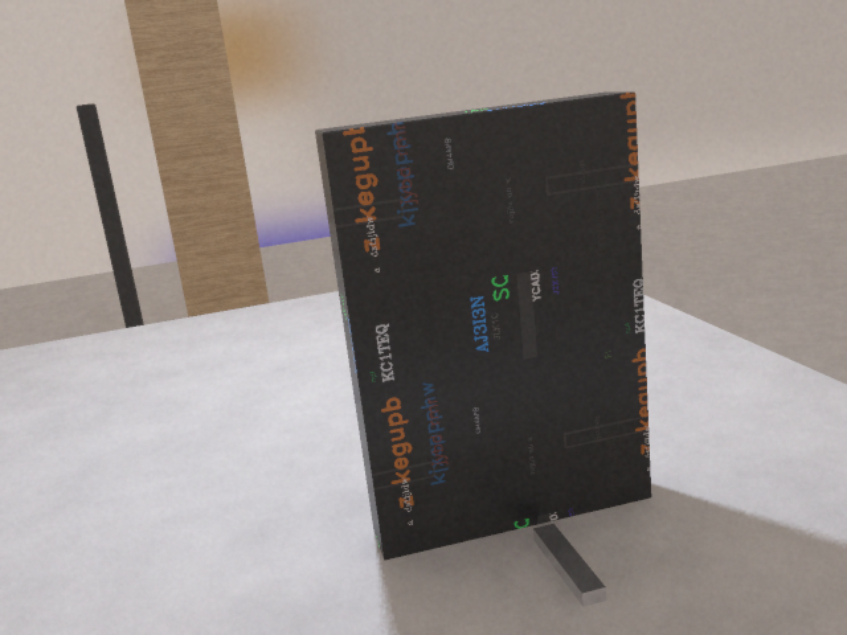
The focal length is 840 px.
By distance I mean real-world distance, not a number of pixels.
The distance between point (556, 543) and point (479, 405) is 0.086 m.
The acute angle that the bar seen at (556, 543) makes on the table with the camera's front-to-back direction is 12 degrees.
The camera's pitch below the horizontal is 17 degrees.
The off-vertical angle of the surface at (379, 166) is 0 degrees.
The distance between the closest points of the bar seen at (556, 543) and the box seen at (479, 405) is 0.014 m.
